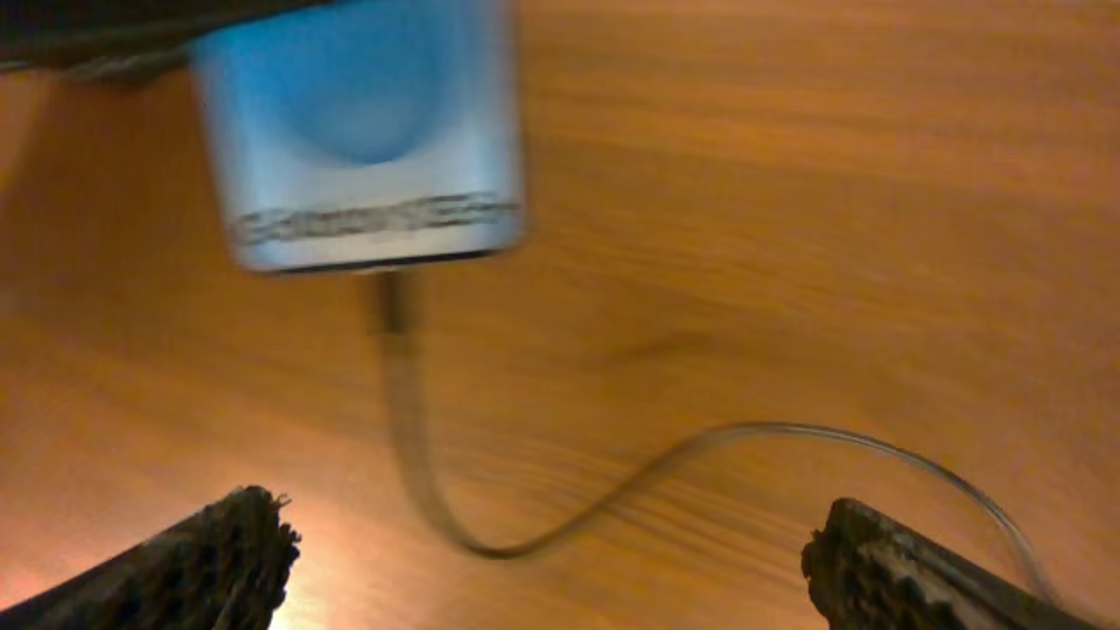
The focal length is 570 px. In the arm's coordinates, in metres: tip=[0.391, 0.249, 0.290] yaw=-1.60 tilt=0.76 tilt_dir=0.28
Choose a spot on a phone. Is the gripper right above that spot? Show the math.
Phone: pixel (359, 93)
Where the gripper would land: (684, 490)
Gap right in the image ≈ -0.053 m
Gap up in the image ≈ 0.099 m
Image right, in the arm's axes = (cos(yaw), sin(yaw)) = (cos(-1.60), sin(-1.60)) = (-0.029, -1.000)
Image up, in the arm's axes = (-sin(yaw), cos(yaw)) = (1.000, -0.029)
Move = gap right · image right + gap up · image up = -0.053 · (-0.029, -1.000) + 0.099 · (1.000, -0.029) = (0.101, 0.050) m
Goal = tip + move = (0.391, 0.249) + (0.101, 0.050) = (0.492, 0.299) m
Distance to move = √(0.101² + 0.050²) = 0.113 m
Lined up (within 0.02 m)? 0.113 ≥ 0.02, so no
